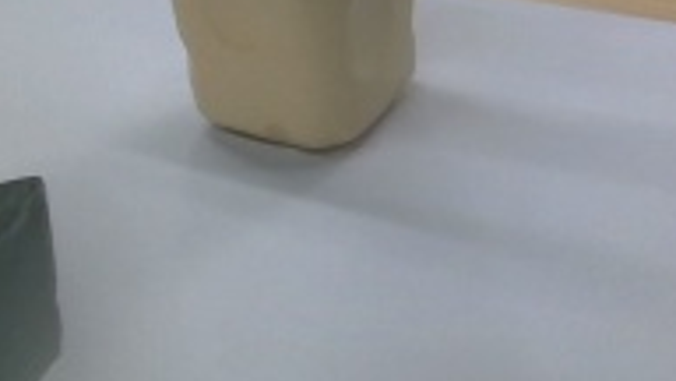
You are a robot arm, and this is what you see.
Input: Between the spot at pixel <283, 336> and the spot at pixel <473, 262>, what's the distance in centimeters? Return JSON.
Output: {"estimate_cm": 6.7}
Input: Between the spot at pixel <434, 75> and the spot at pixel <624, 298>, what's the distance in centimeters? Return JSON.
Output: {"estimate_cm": 15.6}
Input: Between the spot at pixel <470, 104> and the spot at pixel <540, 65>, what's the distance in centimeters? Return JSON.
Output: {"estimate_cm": 4.8}
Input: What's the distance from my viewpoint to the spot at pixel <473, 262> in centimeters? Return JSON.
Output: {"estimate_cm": 25.3}
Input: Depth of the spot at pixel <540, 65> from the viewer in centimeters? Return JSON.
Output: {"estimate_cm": 35.7}
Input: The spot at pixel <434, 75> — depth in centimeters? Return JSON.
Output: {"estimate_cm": 35.7}
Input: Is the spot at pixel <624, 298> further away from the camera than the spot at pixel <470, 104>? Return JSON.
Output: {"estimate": false}
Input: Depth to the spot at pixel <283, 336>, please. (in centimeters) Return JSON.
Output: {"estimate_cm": 23.4}
